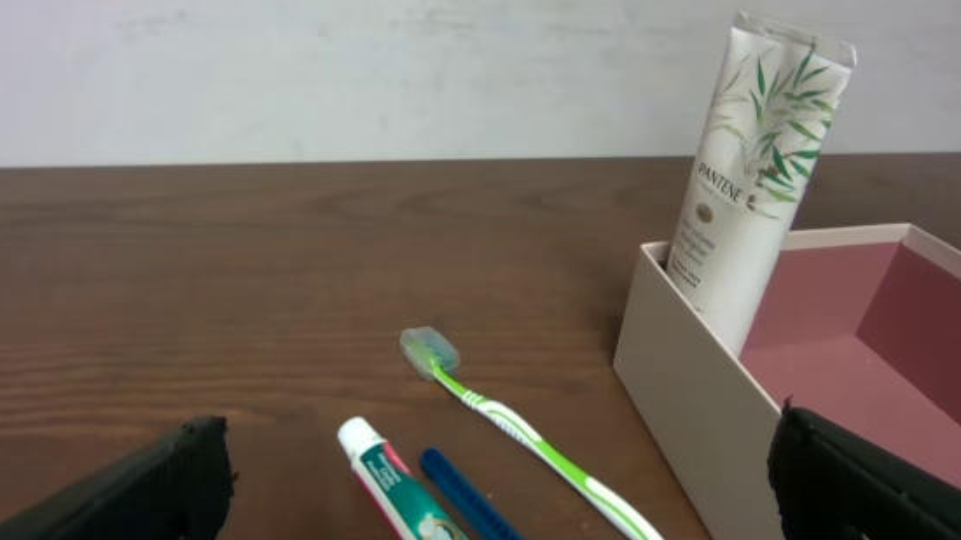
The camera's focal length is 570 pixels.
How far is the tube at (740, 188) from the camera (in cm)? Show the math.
Actual size: about 12.9 cm
Edges: (695, 309), (799, 30)
Apparent size = sqrt((799 - 695)^2 + (309 - 30)^2) = 298 px
Distance from the camera = focal length * actual size / apparent size = 570 * 12.9 / 298 = 24.7 cm
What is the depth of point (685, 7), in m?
0.583
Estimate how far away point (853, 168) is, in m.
0.678
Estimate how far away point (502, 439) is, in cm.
30.5
